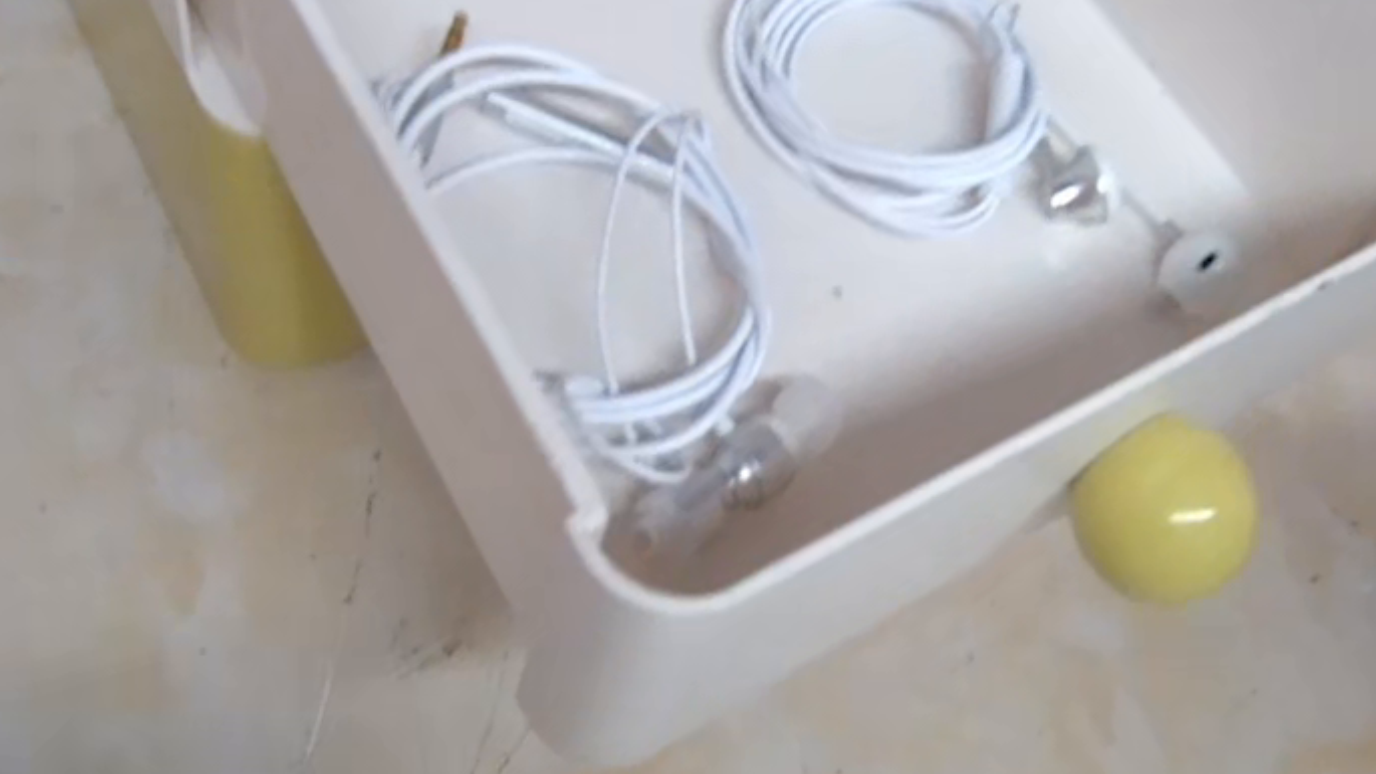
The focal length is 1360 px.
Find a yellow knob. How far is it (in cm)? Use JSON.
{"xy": [1162, 501], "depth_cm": 21.0}
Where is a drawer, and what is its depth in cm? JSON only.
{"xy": [1282, 99], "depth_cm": 28.5}
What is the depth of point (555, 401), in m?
0.222
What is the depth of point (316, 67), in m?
0.195
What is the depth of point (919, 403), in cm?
25.0
